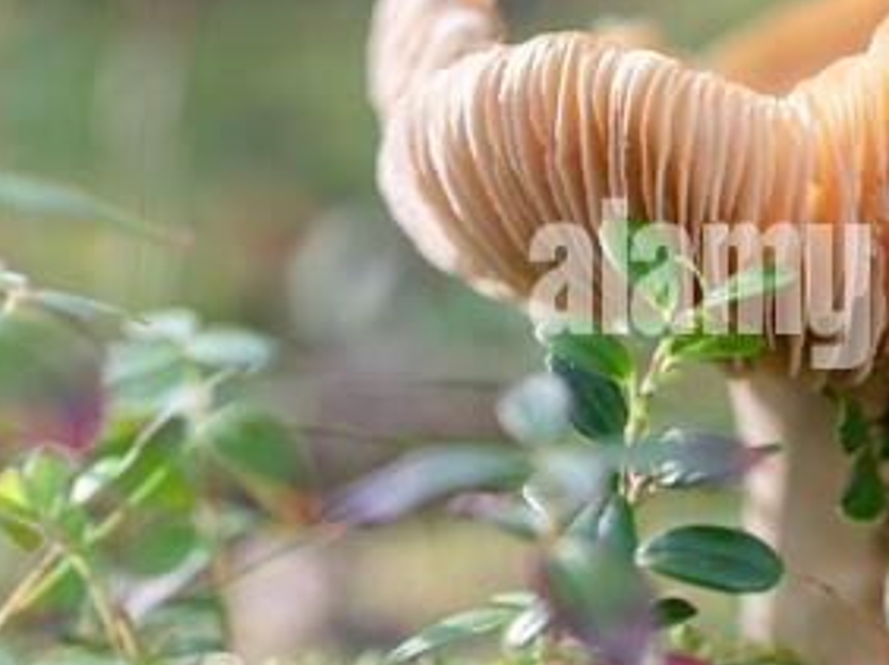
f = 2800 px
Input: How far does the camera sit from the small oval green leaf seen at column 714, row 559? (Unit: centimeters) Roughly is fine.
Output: approximately 26 centimeters
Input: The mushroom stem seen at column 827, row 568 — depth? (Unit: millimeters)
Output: approximately 308 millimeters
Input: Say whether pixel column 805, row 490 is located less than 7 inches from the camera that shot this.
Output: no
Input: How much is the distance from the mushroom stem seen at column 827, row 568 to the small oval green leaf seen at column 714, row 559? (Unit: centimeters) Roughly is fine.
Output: approximately 5 centimeters
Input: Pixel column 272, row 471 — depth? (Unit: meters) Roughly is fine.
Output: approximately 0.28 meters
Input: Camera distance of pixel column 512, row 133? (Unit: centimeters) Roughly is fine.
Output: approximately 27 centimeters
